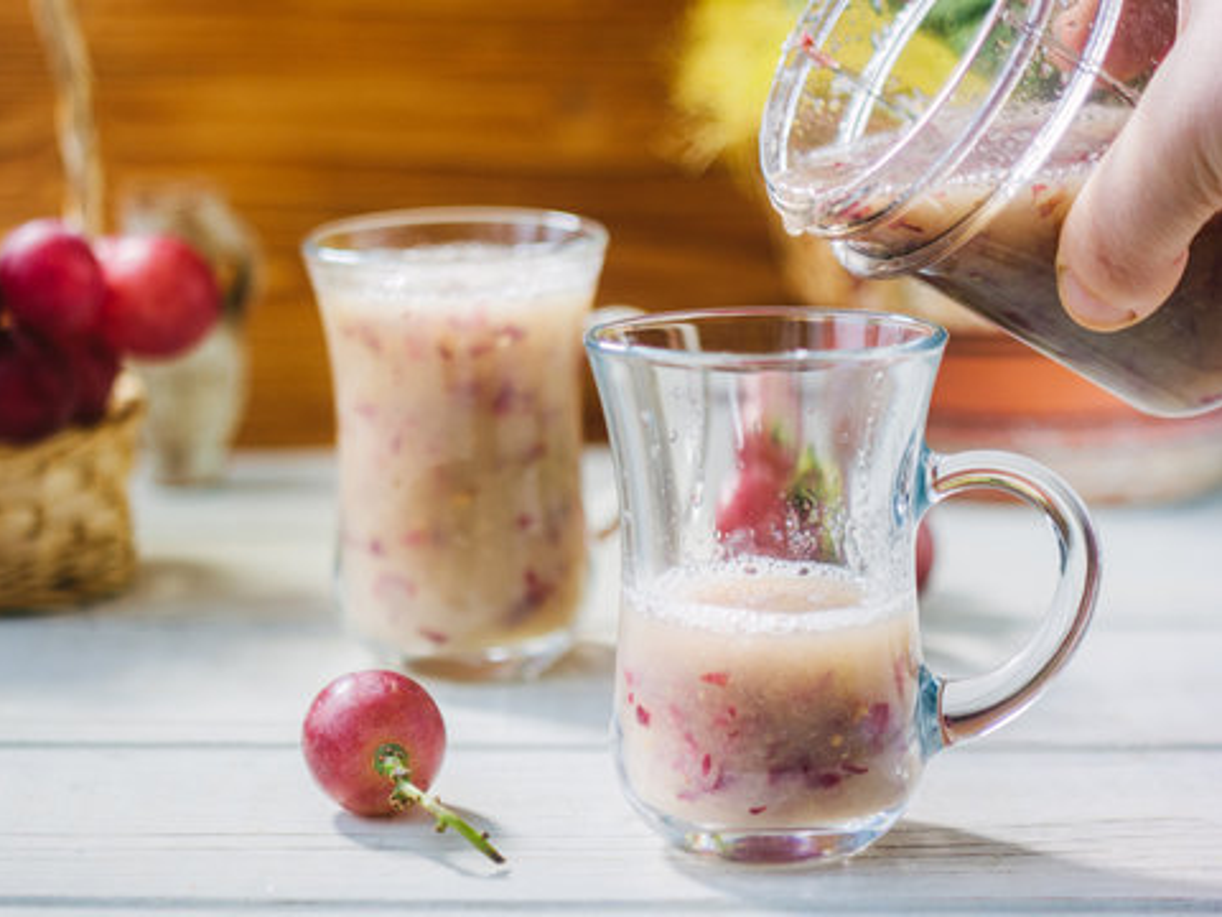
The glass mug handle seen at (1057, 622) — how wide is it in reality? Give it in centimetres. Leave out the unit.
3.5
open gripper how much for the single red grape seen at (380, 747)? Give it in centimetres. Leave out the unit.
2.6
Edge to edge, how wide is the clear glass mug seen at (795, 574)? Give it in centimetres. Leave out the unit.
9.7
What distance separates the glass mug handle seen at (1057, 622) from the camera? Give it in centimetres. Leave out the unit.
42.1
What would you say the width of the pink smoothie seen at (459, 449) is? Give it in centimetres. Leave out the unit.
5.1
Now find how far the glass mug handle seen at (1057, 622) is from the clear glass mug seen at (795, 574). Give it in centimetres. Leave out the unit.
4.9
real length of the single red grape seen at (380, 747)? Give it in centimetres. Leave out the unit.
4.6
